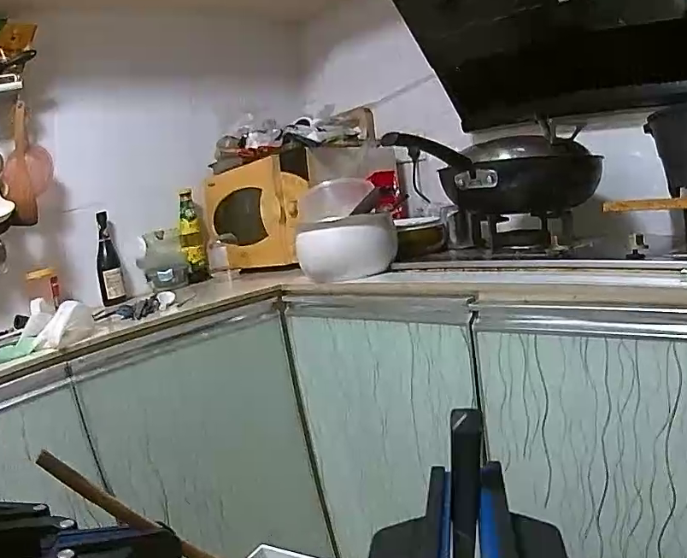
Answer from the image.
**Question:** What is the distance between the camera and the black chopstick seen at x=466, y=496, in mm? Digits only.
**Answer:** 106

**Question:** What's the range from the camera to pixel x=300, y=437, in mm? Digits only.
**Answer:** 1088

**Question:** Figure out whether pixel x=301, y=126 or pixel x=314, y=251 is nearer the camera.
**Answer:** pixel x=314, y=251

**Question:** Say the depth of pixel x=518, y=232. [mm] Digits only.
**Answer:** 1004

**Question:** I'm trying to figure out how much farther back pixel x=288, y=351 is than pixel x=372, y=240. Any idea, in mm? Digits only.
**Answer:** 152

